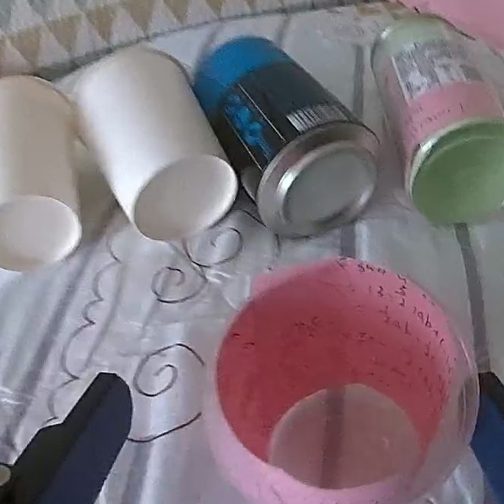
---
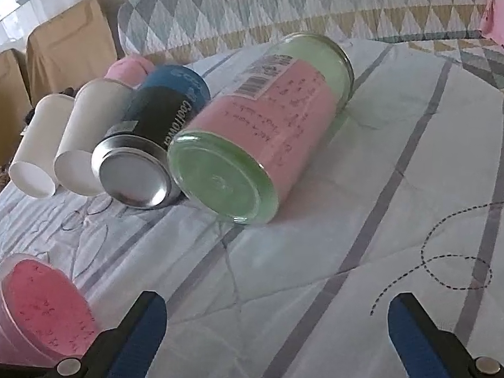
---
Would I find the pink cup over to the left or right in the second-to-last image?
Right.
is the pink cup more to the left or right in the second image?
Left.
